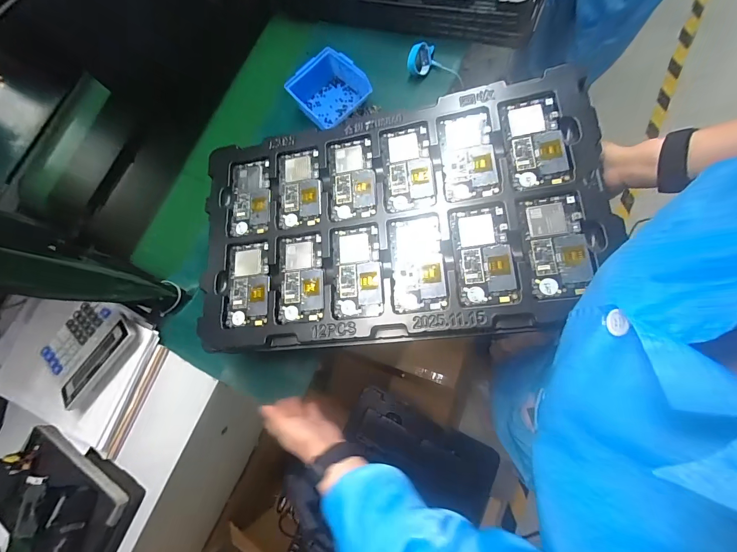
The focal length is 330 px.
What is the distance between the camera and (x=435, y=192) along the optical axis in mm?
446

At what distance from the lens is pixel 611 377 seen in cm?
23.3

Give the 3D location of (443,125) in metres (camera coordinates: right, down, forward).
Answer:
(0.107, -0.212, 0.468)

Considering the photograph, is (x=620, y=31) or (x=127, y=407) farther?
(x=620, y=31)

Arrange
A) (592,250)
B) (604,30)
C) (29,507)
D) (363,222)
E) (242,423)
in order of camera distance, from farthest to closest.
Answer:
(604,30) → (242,423) → (29,507) → (363,222) → (592,250)

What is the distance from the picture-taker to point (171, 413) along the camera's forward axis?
652mm

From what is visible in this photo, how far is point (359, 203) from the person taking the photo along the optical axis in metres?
0.477

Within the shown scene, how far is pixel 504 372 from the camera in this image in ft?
2.212

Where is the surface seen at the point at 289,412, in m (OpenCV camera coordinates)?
(-0.120, 0.207, 0.501)

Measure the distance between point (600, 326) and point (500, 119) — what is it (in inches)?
12.39

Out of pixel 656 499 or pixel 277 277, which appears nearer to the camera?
pixel 656 499

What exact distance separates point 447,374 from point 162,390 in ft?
2.284

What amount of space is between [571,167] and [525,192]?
0.198 ft

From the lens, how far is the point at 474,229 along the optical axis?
1.434ft

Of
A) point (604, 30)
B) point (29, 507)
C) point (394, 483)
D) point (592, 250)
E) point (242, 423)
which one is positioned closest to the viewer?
point (394, 483)

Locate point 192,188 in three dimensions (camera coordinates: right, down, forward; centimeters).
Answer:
(-34.1, -17.0, 64.3)

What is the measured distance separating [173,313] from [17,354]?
1.052 ft

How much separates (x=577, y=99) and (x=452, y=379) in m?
0.725

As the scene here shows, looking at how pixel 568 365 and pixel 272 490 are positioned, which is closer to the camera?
pixel 568 365

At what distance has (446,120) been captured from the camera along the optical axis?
46.7cm

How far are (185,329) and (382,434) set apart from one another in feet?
1.551

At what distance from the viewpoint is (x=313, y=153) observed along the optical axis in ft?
1.678

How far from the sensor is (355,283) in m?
0.453
